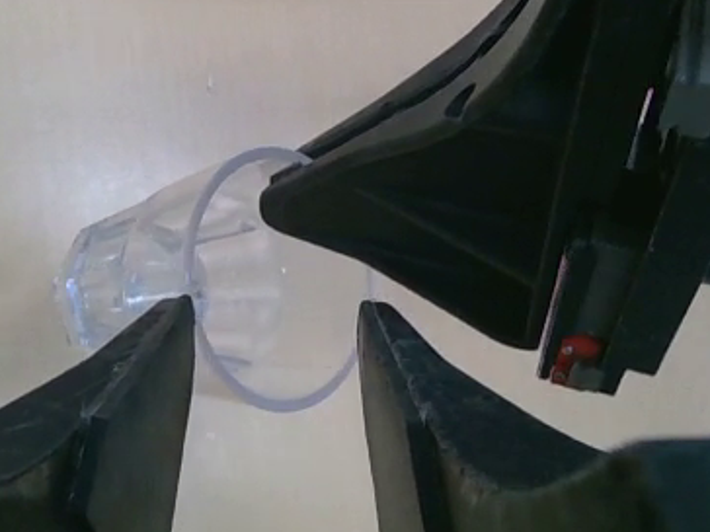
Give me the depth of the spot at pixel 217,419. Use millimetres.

335 mm

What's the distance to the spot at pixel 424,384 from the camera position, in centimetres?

10.0 cm

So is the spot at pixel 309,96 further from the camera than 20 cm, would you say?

yes

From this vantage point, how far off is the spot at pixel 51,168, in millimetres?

292 mm

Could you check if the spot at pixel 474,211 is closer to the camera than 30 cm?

yes

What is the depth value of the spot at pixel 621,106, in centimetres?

12.4 cm

